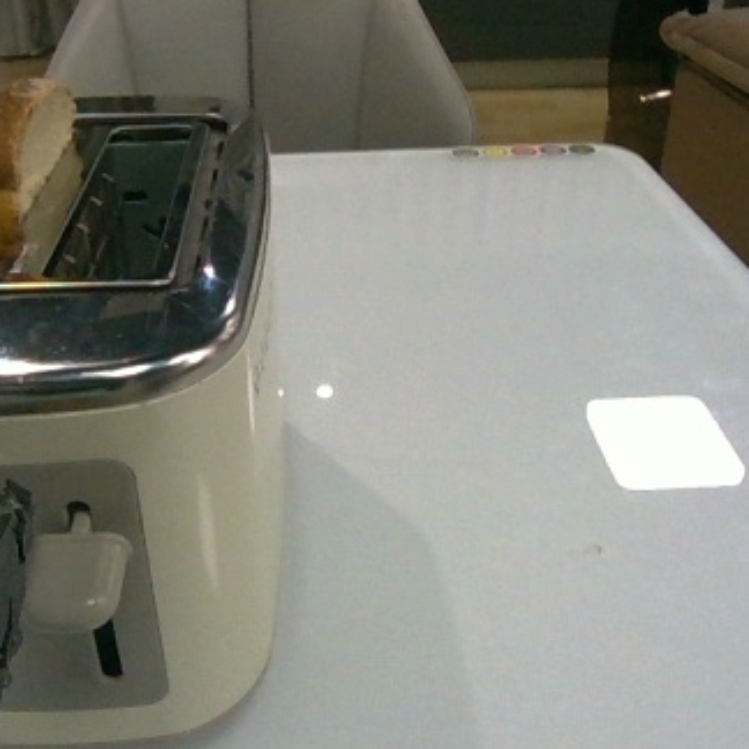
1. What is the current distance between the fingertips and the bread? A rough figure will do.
The bread is 10 inches away.
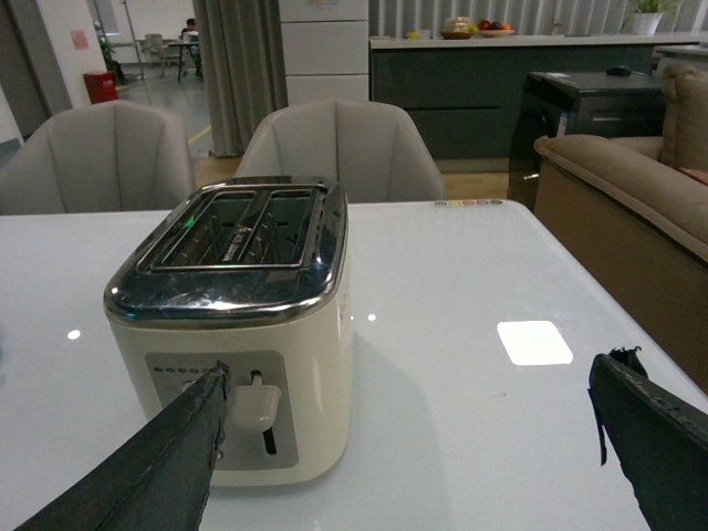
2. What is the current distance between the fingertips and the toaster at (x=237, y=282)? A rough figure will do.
The toaster is 7 inches away.
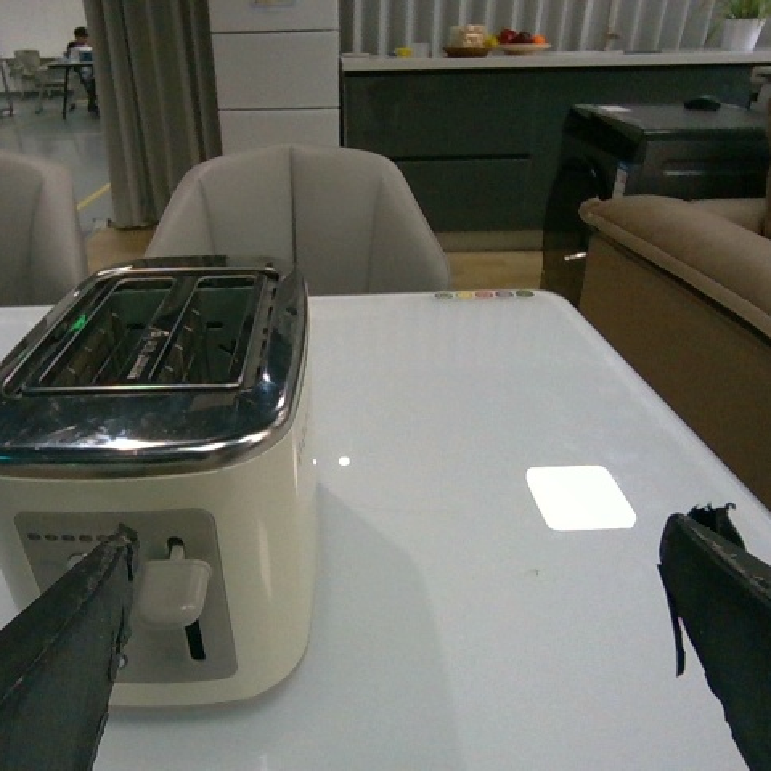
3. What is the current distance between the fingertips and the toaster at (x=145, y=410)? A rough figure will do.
The toaster is 7 inches away.
